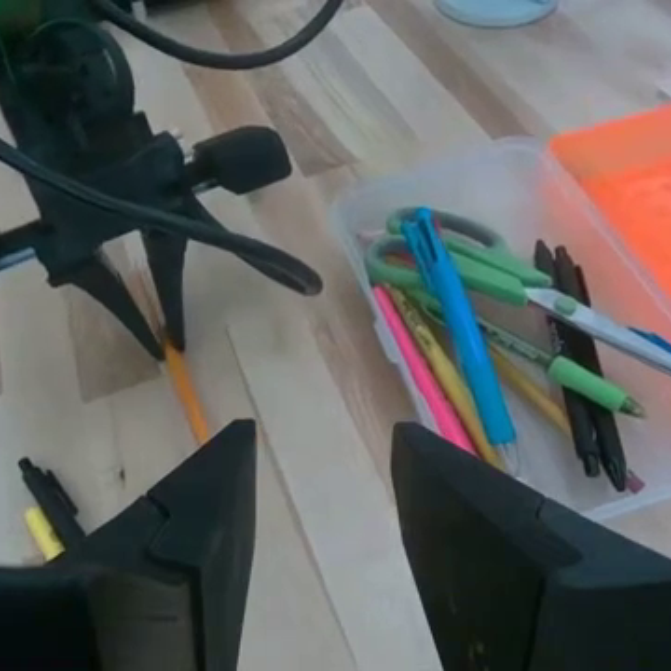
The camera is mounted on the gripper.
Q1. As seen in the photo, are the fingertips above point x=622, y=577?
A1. Yes.

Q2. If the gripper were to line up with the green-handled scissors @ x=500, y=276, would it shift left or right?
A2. From what I can see, right.

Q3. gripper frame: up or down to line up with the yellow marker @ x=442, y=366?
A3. Move down.

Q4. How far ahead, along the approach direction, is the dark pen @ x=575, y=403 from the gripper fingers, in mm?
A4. About 157 mm.

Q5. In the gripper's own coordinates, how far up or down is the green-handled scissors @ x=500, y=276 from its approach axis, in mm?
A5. Go 23 mm down.

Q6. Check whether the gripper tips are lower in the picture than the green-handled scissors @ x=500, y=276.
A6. Yes.

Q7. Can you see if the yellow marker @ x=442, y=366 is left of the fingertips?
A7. No.

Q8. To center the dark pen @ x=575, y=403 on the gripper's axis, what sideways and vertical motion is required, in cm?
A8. Shift 13.1 cm right and 7.0 cm down.

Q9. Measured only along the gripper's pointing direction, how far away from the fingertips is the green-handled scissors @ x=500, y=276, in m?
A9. Approx. 0.212 m.

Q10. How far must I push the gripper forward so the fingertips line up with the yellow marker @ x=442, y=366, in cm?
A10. Around 18.9 cm to go.

